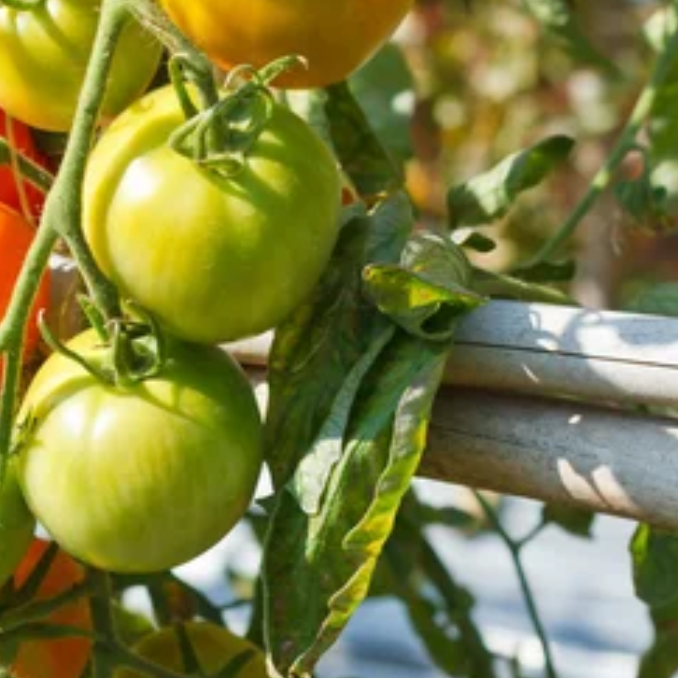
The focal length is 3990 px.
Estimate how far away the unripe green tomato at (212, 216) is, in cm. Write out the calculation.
Edges: (80, 214), (343, 214)
Physical size ≈ 6.2 cm
Size in the image = 343 − 80 = 263 px
Depth = focal length × physical size / size in the image = 3990 × 6.2 / 263 = 94.1 cm
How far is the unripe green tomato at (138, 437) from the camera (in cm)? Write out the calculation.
Edges: (14, 452), (263, 452)
Physical size ≈ 5.9 cm
Size in the image = 263 − 14 = 249 px
Depth = focal length × physical size / size in the image = 3990 × 5.9 / 249 = 94.5 cm
